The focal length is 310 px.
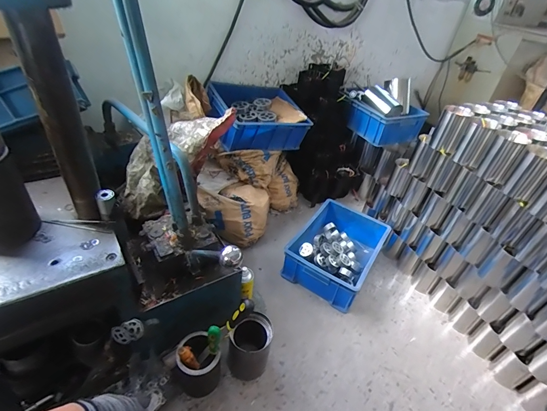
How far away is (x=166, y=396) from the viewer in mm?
811

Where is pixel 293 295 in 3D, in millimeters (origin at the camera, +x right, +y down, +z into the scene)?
(73, 331, 1144)

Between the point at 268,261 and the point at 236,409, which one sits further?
the point at 268,261

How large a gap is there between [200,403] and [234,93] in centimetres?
112.6

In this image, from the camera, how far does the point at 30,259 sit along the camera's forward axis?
621mm

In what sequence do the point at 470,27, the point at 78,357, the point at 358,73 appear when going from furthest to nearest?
the point at 470,27
the point at 358,73
the point at 78,357

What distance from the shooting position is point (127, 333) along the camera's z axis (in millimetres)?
737

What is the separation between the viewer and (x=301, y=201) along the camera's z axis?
5.101 feet

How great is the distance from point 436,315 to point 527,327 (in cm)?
29.4

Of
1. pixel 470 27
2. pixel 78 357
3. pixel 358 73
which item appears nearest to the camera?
pixel 78 357

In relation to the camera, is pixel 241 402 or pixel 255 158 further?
pixel 255 158

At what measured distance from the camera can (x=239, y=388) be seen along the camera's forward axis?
2.873 feet

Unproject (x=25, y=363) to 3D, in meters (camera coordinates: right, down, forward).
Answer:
(-0.569, 0.361, 0.715)

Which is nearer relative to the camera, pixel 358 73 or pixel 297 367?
pixel 297 367

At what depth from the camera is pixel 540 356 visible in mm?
867

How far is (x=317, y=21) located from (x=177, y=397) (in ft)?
4.938

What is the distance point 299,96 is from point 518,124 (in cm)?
82.2

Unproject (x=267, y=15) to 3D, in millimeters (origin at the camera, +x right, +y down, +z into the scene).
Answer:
(-26, -776, 1277)

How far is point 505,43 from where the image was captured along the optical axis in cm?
177.1

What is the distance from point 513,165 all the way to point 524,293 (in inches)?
14.12

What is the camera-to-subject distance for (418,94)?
2120 millimetres

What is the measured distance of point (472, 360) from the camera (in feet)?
3.408

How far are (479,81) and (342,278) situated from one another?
1.691m
